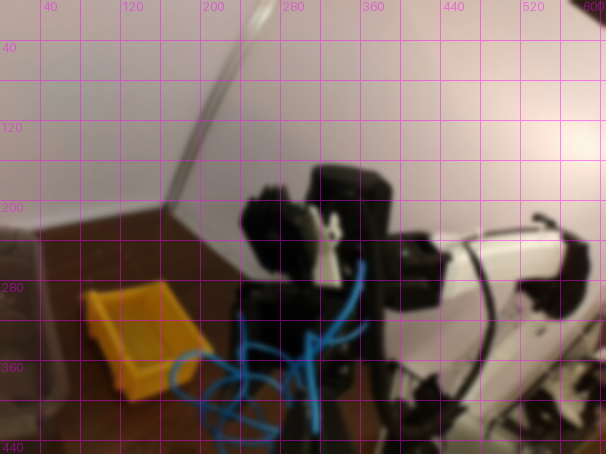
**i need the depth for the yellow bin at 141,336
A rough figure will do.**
Approx. 416 millimeters

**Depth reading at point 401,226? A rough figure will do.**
Approx. 643 millimeters

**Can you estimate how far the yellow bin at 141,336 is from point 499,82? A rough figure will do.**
Approx. 791 millimeters

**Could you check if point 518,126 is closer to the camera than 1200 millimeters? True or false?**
True

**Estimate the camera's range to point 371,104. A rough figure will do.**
Approx. 615 millimeters

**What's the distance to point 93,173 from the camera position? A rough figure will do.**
Approx. 543 millimeters

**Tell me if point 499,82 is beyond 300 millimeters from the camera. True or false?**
True

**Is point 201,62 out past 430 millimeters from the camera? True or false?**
True

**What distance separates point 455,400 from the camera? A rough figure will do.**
Approx. 388 millimeters

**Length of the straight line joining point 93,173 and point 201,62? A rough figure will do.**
Approx. 339 millimeters

